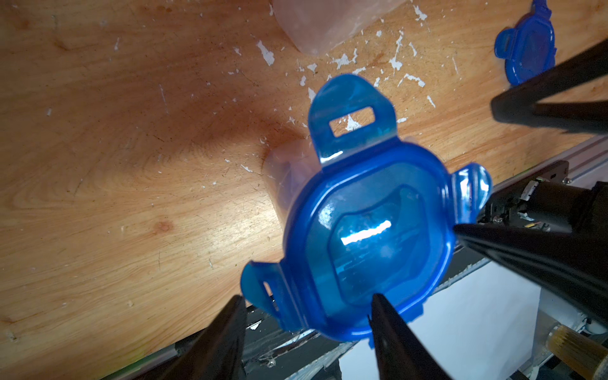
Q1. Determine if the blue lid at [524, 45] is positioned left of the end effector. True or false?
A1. False

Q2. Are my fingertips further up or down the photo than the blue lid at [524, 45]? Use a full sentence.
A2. In the photo, the fingertips appear further down.

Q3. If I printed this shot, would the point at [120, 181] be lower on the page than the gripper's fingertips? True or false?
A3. False.

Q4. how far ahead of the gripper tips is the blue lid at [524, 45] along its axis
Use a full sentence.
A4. Looking down the gripper's axis, the fingertips are behind the blue lid at [524, 45] by 26.8 cm.

